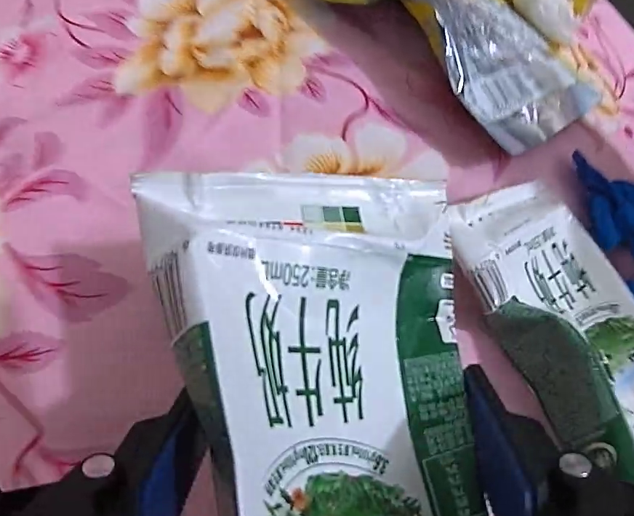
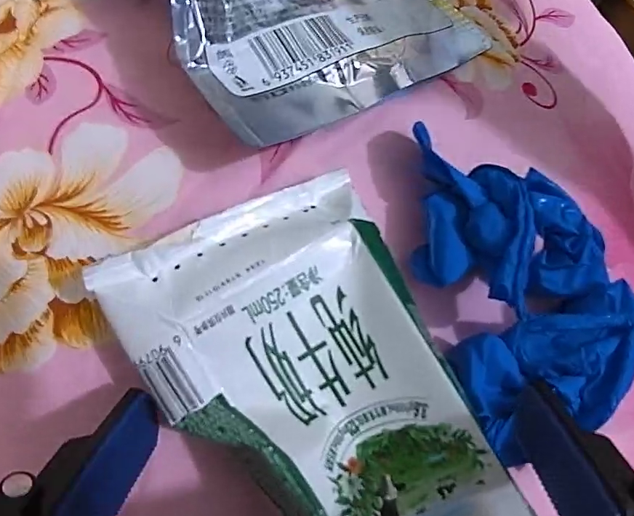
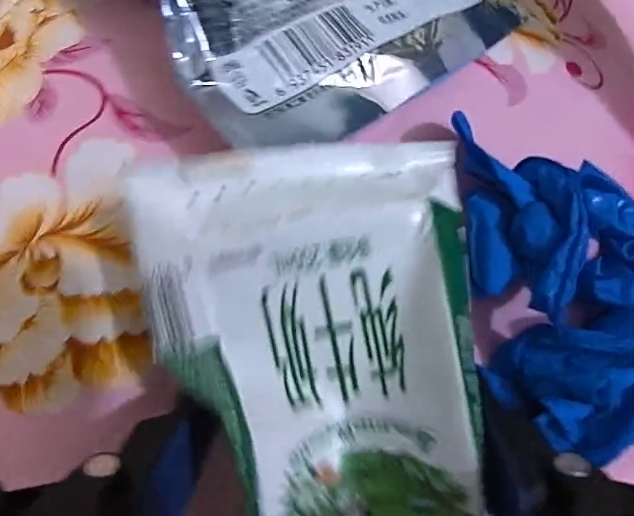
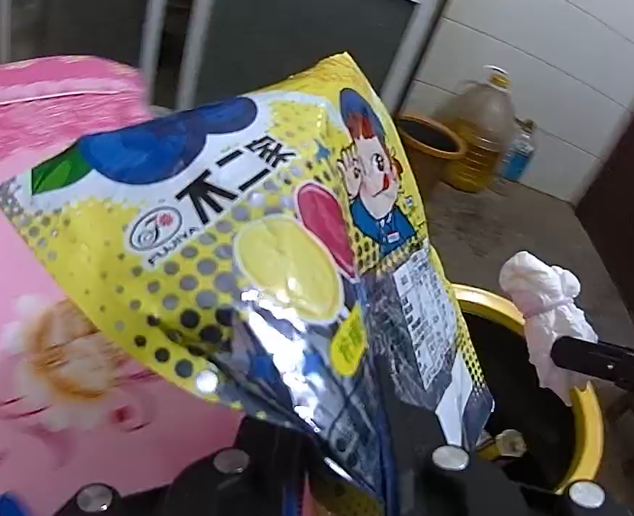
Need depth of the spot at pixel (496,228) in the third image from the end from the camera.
13.4 centimetres.
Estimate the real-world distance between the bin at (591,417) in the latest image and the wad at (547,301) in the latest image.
25.1 centimetres.
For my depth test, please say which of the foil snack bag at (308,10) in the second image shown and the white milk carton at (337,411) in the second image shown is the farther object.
The foil snack bag.
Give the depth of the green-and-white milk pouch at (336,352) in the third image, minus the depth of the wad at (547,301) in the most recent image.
-15.7 centimetres.
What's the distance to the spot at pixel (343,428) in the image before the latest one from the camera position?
8.3 centimetres.
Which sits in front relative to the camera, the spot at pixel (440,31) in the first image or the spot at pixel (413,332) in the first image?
The spot at pixel (413,332) in the first image.
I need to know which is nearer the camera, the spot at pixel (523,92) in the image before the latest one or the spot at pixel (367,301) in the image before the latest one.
The spot at pixel (367,301) in the image before the latest one.
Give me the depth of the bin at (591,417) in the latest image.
38.6 centimetres.
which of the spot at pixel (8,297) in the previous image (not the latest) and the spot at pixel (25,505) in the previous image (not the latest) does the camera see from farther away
The spot at pixel (8,297) in the previous image (not the latest).
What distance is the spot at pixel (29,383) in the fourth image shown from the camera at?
22.4 centimetres.
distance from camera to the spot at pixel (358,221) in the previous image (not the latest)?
9.0 centimetres.
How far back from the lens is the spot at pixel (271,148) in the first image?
20.3 centimetres.
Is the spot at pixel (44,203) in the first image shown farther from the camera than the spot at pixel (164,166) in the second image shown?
Yes.
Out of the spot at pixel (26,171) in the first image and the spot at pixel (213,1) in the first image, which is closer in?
The spot at pixel (26,171) in the first image.
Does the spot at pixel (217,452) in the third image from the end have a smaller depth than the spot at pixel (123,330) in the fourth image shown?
No.
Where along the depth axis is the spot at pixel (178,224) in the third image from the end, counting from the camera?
13.9 centimetres.
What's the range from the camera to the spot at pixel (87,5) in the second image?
16.7 centimetres.
